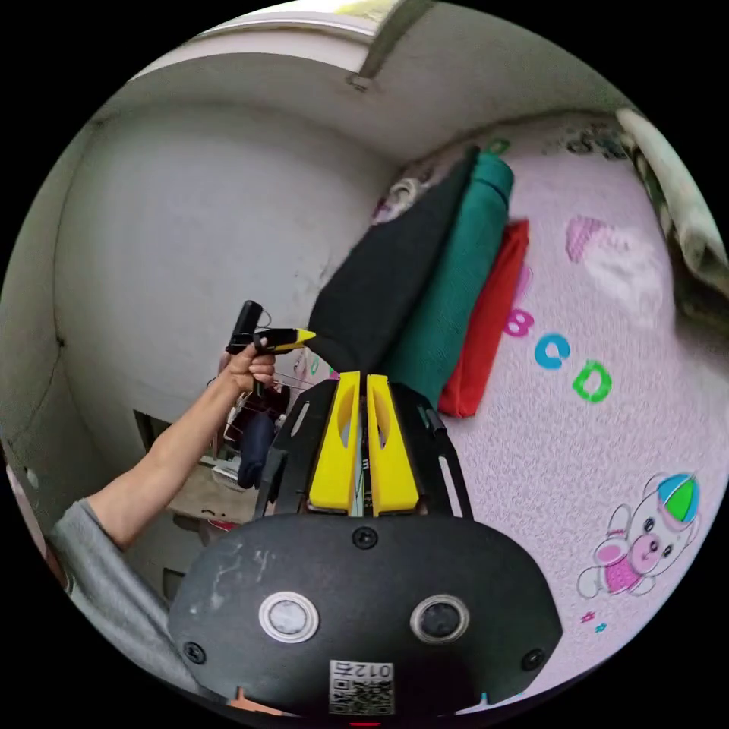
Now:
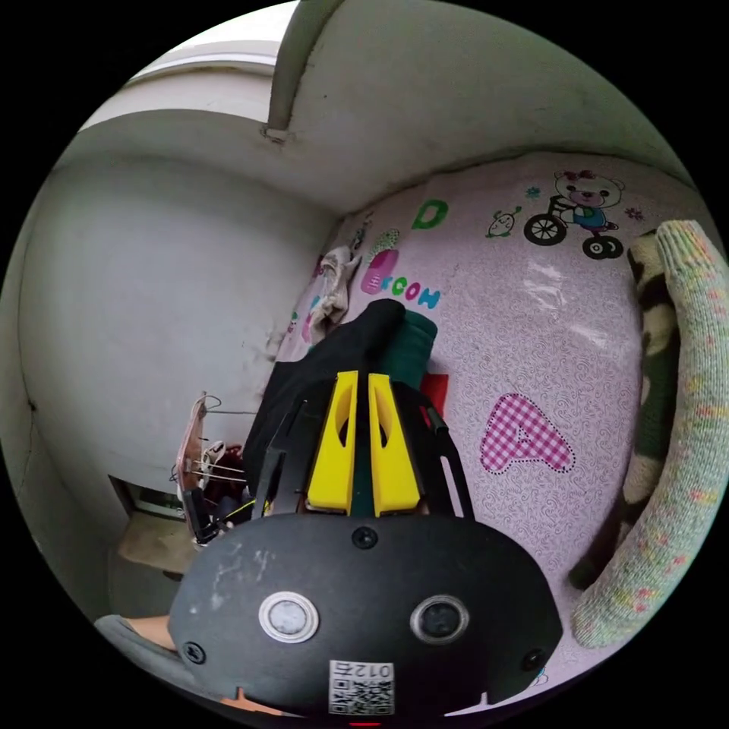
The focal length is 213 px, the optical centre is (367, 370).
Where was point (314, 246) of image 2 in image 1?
[376, 190]
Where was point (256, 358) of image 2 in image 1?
[308, 288]
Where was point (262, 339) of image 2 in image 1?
[316, 270]
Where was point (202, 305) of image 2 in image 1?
[258, 235]
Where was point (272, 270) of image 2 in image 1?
[333, 208]
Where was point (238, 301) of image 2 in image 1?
[296, 234]
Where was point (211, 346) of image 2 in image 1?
[262, 276]
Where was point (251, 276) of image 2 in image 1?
[312, 211]
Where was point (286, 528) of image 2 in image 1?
on the gripper
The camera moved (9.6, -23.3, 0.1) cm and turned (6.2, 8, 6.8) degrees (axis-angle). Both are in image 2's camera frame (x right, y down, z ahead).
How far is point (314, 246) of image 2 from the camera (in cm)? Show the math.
In image 1: (376, 190)
Lens distortion: too large to triangulate
Depth ≈ 114.1 cm
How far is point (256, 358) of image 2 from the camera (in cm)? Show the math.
In image 1: (308, 288)
Lens distortion: too large to triangulate
Depth ≈ 131.4 cm
